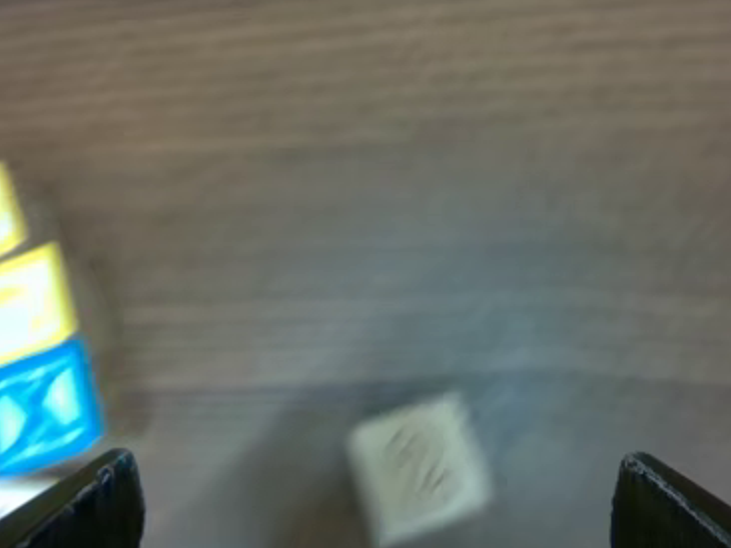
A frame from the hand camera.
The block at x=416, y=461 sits 16.9 centimeters from the camera.
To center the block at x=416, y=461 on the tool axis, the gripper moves 1.1 centimeters right and 4.9 centimeters down.
